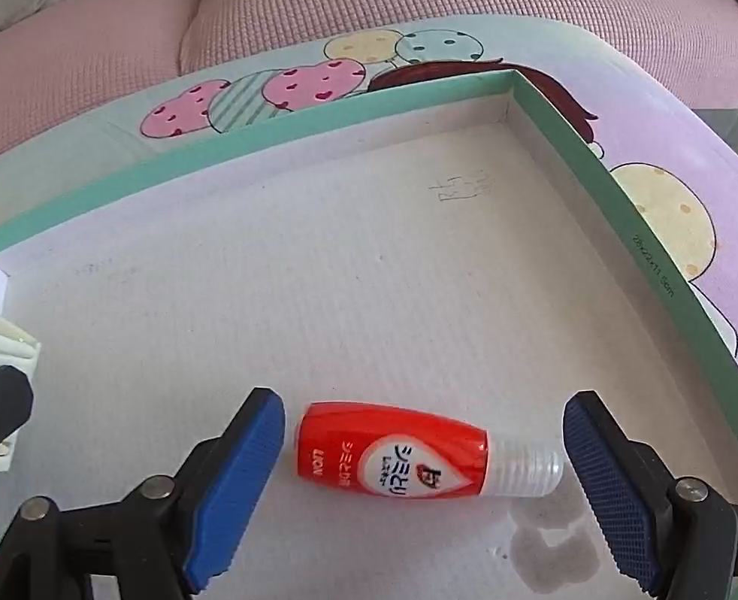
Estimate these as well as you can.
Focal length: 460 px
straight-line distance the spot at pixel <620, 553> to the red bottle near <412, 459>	6.0 centimeters.
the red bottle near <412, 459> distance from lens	11.8 centimeters.
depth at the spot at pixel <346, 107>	18.8 centimeters.
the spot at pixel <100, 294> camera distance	18.4 centimeters.
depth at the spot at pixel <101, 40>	38.1 centimeters.
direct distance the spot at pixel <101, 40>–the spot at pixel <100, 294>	37.8 centimeters.
